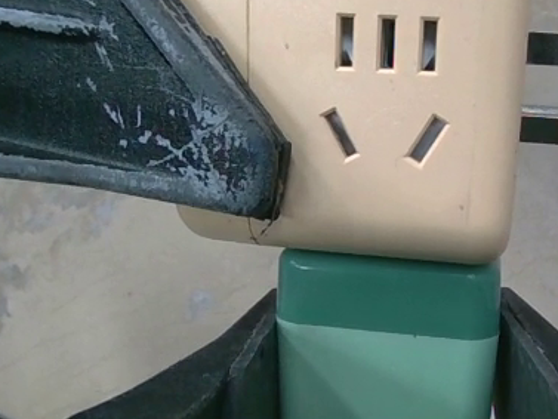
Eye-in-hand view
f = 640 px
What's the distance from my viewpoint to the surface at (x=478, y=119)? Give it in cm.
Close to 9.3 cm.

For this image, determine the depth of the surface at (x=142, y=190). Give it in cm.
It's roughly 10.2 cm from the lens.

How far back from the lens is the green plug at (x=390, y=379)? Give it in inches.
The camera is 4.4 in from the green plug at (x=390, y=379).

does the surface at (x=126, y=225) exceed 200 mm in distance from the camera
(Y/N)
Y

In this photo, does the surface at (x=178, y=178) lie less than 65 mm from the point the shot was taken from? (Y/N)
N

